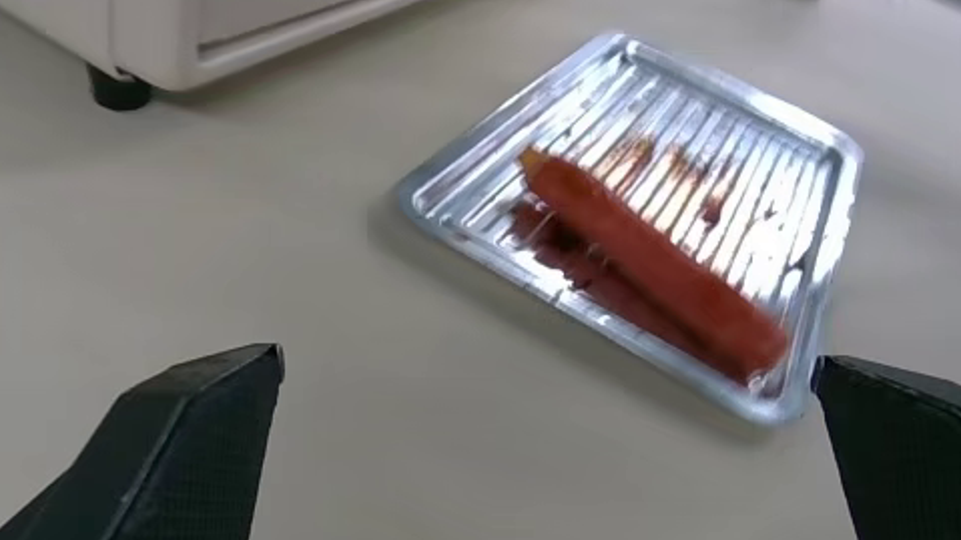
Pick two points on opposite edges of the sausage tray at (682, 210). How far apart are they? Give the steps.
Physical size ≈ 15.2 cm
Endpoints: (504, 106), (827, 296)
Size in pixels = sqrt((827 - 504)^2 + (296 - 106)^2) = 375 px
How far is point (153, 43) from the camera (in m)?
0.234
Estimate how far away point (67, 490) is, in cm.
6.4
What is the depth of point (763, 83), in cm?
42.9
